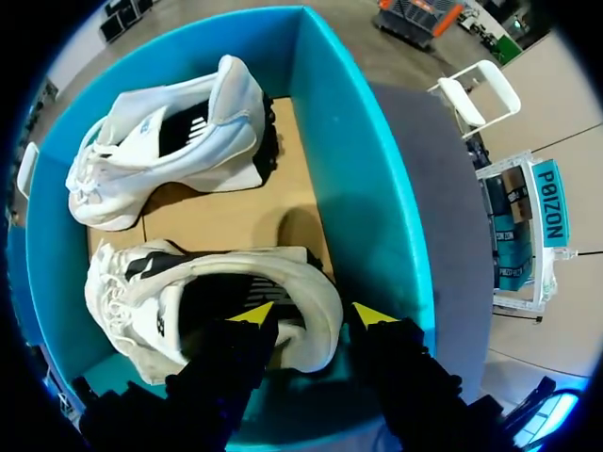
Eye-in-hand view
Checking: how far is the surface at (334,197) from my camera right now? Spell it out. Fifteen centimetres.
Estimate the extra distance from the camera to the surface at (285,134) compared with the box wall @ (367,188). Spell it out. Eleven centimetres.
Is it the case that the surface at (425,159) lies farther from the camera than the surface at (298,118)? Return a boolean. True
